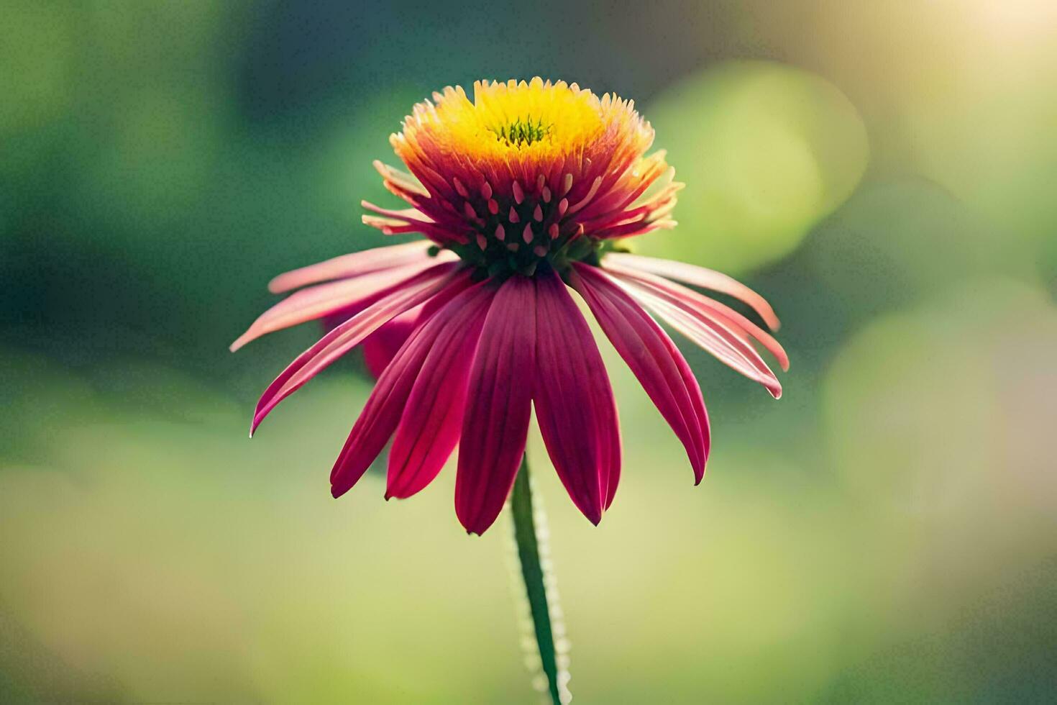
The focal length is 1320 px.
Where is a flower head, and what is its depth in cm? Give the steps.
Position in the image: (516, 298)
Opposite edges: (254, 425), (676, 184)
Span in the image = sqrt((676 - 254)**2 + (425 - 184)**2) = 486 px
True span ~ 6.9 cm
Distance = focal length * true span / span in the image = 1320 * 6.9 / 486 = 18.7 cm
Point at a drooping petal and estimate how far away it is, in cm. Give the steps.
Position in the image: (498, 406)
Opposite edges: (474, 533), (519, 275)
Span in the image = sqrt((519 - 474)**2 + (533 - 275)**2) = 262 px
True span ~ 3.3 cm
Distance = focal length * true span / span in the image = 1320 * 3.3 / 262 = 16.6 cm
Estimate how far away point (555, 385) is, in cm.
16.9
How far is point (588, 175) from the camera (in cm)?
18.7
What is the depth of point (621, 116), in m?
0.193
